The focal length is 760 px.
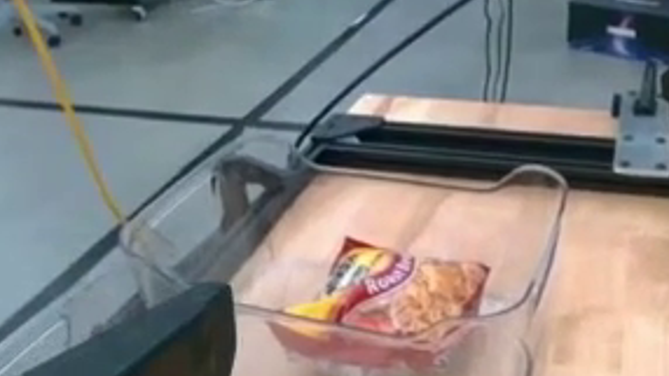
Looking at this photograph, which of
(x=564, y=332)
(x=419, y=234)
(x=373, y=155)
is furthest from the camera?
(x=373, y=155)

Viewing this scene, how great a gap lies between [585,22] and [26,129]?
7.877ft

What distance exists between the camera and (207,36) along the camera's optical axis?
12.934 ft

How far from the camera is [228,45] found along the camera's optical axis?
3.80 m

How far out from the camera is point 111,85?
11.344 feet

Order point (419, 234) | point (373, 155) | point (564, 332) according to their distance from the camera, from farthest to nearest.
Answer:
point (373, 155) → point (419, 234) → point (564, 332)

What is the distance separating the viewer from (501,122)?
2.584ft

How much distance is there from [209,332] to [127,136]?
9.743 ft

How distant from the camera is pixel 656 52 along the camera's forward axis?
3124 millimetres

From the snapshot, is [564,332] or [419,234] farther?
[419,234]

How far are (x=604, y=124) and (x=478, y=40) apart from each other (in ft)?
9.25

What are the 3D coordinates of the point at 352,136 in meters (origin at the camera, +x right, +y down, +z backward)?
(0.020, -0.053, -0.777)

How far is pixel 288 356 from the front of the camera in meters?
0.51

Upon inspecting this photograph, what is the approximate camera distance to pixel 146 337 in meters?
0.09

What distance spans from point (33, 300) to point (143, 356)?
2175 millimetres

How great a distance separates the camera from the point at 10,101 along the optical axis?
3.39 m

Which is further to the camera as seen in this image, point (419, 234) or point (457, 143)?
point (457, 143)

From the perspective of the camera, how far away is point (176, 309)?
0.10 meters

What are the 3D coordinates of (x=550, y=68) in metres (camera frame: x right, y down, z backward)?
(0.933, -0.513, -3.169)

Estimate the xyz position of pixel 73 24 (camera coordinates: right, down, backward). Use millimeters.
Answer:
(-1425, -908, -4336)

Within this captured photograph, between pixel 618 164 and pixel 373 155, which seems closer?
pixel 618 164

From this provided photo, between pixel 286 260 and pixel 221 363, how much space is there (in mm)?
521

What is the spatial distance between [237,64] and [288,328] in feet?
10.53
